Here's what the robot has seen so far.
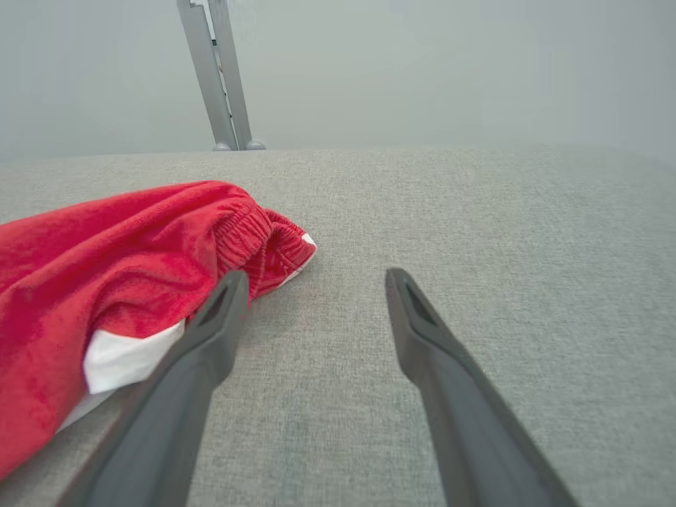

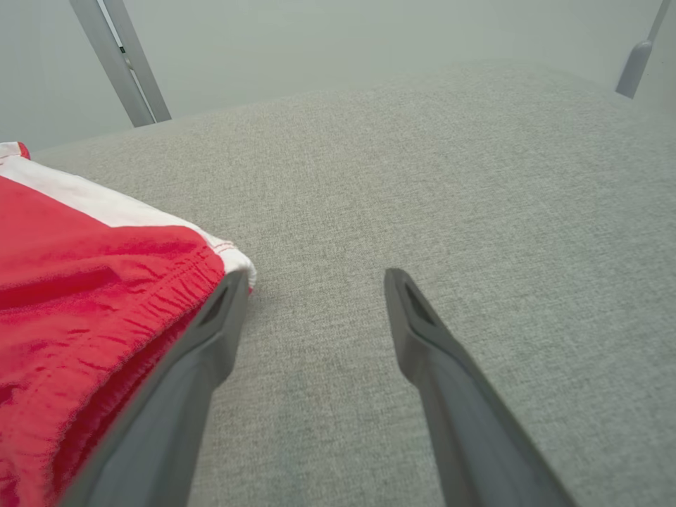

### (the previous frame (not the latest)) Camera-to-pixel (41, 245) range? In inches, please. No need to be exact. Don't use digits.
six inches

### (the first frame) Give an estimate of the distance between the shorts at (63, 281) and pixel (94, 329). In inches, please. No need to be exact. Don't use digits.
one inch

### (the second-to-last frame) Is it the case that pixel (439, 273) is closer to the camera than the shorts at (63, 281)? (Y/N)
N

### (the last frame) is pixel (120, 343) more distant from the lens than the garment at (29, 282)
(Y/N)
N

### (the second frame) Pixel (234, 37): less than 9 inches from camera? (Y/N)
N

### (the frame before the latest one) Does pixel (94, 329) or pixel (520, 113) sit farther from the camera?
pixel (520, 113)

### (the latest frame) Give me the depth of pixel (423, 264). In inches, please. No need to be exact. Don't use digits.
seven inches

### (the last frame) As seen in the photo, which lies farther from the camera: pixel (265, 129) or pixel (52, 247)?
pixel (265, 129)

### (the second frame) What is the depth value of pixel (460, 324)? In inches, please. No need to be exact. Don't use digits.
six inches

